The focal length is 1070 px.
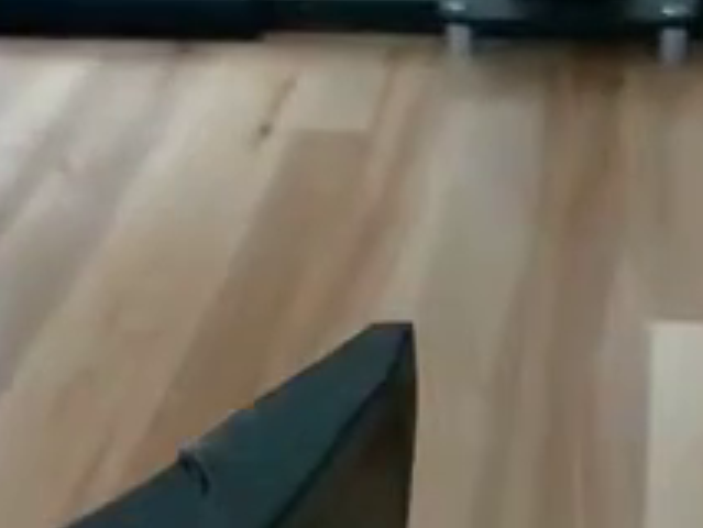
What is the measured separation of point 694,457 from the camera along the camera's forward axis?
34.0 cm

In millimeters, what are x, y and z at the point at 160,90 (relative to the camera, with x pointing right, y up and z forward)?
(-94, 88, 564)

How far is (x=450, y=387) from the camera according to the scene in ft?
1.249

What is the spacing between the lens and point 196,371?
0.407 m

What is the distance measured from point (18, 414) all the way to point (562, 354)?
0.632 feet

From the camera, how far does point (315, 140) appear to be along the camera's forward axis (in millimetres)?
511

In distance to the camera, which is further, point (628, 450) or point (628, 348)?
point (628, 348)

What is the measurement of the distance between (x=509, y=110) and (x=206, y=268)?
162mm

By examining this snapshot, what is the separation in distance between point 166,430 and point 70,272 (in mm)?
103

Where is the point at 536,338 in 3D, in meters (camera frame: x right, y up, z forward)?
(0.069, -0.027, 0.392)

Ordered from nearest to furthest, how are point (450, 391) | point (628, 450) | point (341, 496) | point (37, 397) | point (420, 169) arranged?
point (341, 496), point (628, 450), point (450, 391), point (37, 397), point (420, 169)

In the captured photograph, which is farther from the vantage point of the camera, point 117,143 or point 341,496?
point 117,143

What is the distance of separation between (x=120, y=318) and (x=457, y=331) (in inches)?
5.15

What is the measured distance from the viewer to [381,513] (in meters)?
0.092

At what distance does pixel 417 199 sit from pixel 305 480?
1.292ft

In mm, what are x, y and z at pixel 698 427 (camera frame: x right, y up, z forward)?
(116, -55, 349)

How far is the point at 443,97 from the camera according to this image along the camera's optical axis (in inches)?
20.62

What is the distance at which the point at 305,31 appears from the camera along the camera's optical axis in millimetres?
589

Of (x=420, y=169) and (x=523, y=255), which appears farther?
(x=420, y=169)

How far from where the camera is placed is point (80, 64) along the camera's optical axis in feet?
1.952

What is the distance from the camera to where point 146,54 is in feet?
1.945

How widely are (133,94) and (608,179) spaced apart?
250 millimetres

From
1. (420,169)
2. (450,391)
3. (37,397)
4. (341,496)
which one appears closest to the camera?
(341,496)
